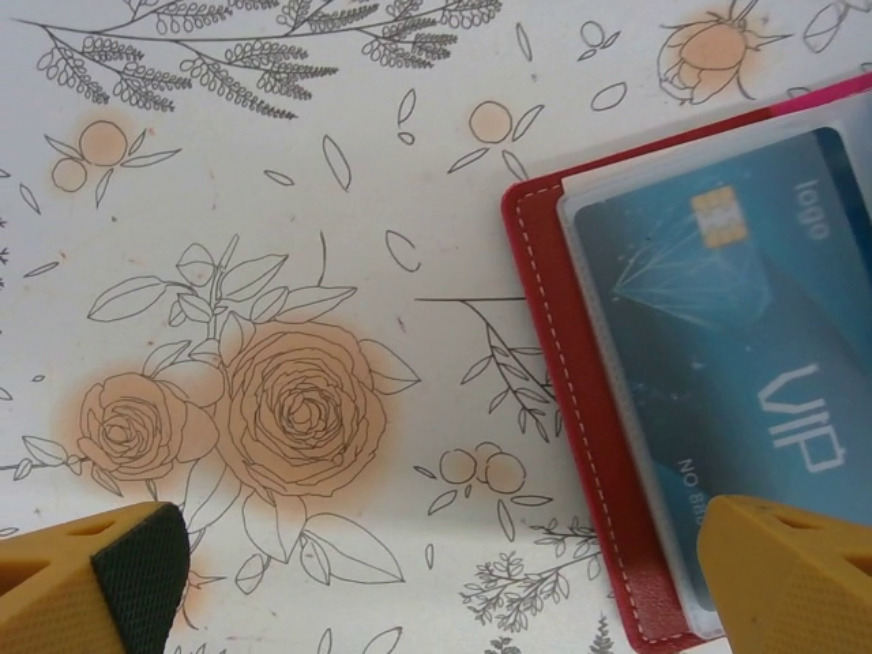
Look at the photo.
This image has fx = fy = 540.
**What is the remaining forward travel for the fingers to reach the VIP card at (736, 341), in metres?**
0.029m

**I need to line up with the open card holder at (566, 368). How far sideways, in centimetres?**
Right 2.7cm

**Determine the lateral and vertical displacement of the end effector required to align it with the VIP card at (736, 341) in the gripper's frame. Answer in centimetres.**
Right 6.1cm, then up 2.2cm

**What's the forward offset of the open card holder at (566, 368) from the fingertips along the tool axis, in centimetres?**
3.2cm

